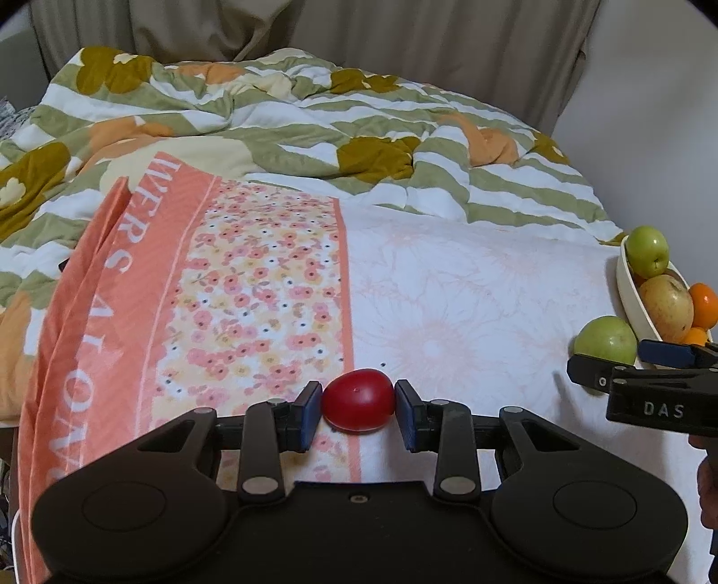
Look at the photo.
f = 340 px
Operator: Looking at this photo, is the small red tomato at 358,399 farther from the camera than point 345,334? Yes or no?
Robot: no
Operator: Range to point 200,151? [mm]
Robot: 490 millimetres
Operator: Compare point 175,209 with point 626,246: which one is closer to the camera?
Robot: point 175,209
Operator: Point 200,151 and the small red tomato at 358,399: distance? [mm]
Robot: 545 millimetres
Operator: Could you estimate how far point 72,336 is from the camera? [mm]
Robot: 141 millimetres
Operator: How far off is point 175,209 from point 345,334? [mm]
Robot: 164 millimetres
Operator: If I'm looking through this camera, how far away is point 561,202? [mm]
Robot: 692 millimetres
